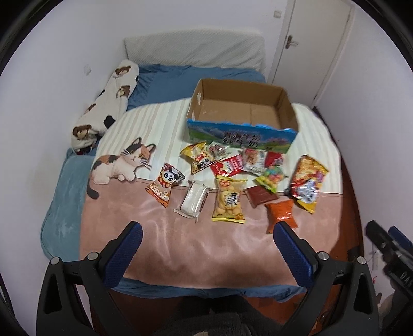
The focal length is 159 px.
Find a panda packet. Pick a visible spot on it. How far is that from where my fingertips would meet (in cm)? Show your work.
Where the fingertips would meet: pixel (206, 217), depth ≈ 13.1 cm
Panda packet: pixel (165, 189), depth ≈ 42.0 cm
Forward = object depth - fingertip depth = 42.0 - 13.1 = 28.9 cm
Right of the fingertips ≈ -11.2 cm
Down from the fingertips ≈ 0.2 cm
Distance = √(forward² + right² + down²) = √(28.9² + (-11.2)² + 0.2²) = 31.0 cm
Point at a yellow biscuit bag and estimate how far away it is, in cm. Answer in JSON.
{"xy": [228, 200], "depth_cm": 40.3}
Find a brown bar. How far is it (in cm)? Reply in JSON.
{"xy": [260, 195], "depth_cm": 42.4}
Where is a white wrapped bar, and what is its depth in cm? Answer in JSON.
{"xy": [192, 201], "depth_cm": 40.9}
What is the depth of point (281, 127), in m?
0.511
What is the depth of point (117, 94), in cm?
102.2
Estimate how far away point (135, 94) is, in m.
1.088
